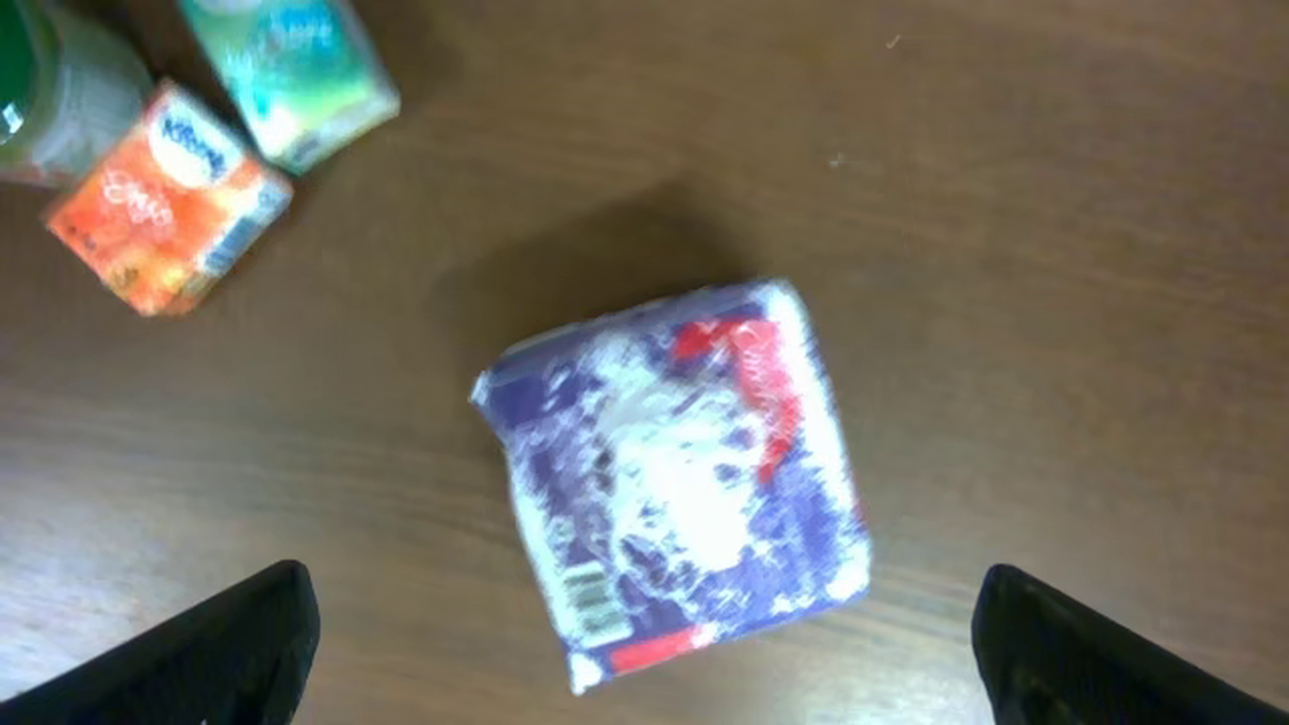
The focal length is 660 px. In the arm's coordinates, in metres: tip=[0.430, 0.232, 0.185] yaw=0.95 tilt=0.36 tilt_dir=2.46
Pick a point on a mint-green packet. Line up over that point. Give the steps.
Mint-green packet: pixel (289, 47)
Going straight down, the gripper lands at: (632, 438)
Error right in the image: about -0.128 m
Error up in the image: about 0.142 m
Image right, in the arm's axes = (cos(yaw), sin(yaw)) = (cos(0.95), sin(0.95)) = (0.582, 0.813)
Image up, in the arm's axes = (-sin(yaw), cos(yaw)) = (-0.813, 0.582)
Move = error right * image right + error up * image up = -0.128 * (0.582, 0.813) + 0.142 * (-0.813, 0.582) = (-0.190, -0.021) m
Goal = tip + move = (0.430, 0.232) + (-0.190, -0.021) = (0.240, 0.211) m
Distance to move = sqrt((-0.190)^2 + (-0.021)^2) = 0.191 m
Lined up to begin with (within 0.02 m)? 0.191 >= 0.02, so no
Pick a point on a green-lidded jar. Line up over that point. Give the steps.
Green-lidded jar: pixel (73, 73)
Going straight down, the gripper lands at: (632, 438)
Error right in the image: about -0.193 m
Error up in the image: about 0.125 m
Image right, in the arm's axes = (cos(yaw), sin(yaw)) = (cos(0.95), sin(0.95)) = (0.582, 0.813)
Image up, in the arm's axes = (-sin(yaw), cos(yaw)) = (-0.813, 0.582)
Move = error right * image right + error up * image up = -0.193 * (0.582, 0.813) + 0.125 * (-0.813, 0.582) = (-0.214, -0.084) m
Goal = tip + move = (0.430, 0.232) + (-0.214, -0.084) = (0.216, 0.148) m
Distance to move = sqrt((-0.214)^2 + (-0.084)^2) = 0.230 m
Lined up to begin with (within 0.02 m)? 0.230 >= 0.02, so no
